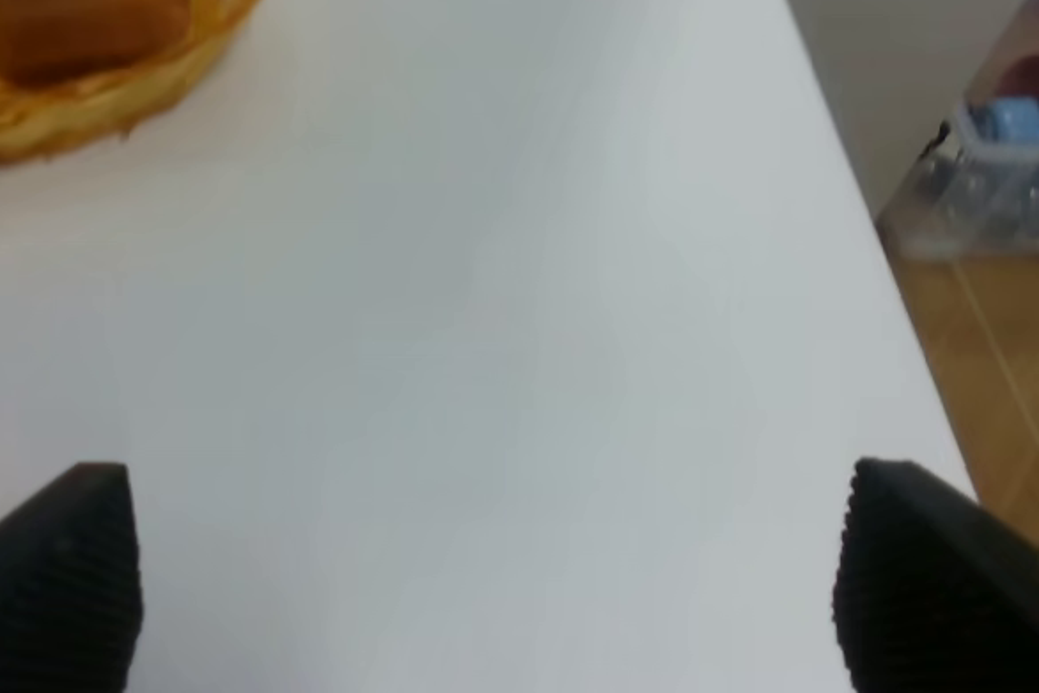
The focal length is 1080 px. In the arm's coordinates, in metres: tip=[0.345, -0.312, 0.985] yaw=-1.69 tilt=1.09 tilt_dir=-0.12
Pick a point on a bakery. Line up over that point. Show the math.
Bakery: at (84, 11)
Spot straight below the gripper: below the image
Gap right in the image: about -0.137 m
Gap up in the image: about 0.277 m
Image right, in the arm's axes = (cos(yaw), sin(yaw)) = (cos(-1.69), sin(-1.69)) = (-0.119, -0.993)
Image up, in the arm's axes = (-sin(yaw), cos(yaw)) = (0.993, -0.119)
Move = gap right * image right + gap up * image up = -0.137 * (-0.119, -0.993) + 0.277 * (0.993, -0.119) = (0.291, 0.103) m
New position = tip + move = (0.345, -0.312) + (0.291, 0.103) = (0.636, -0.209) m
Length of the move = sqrt(0.291^2 + 0.103^2) = 0.309 m
Lined up before moving (within 0.02 m)? 0.309 >= 0.02, so no
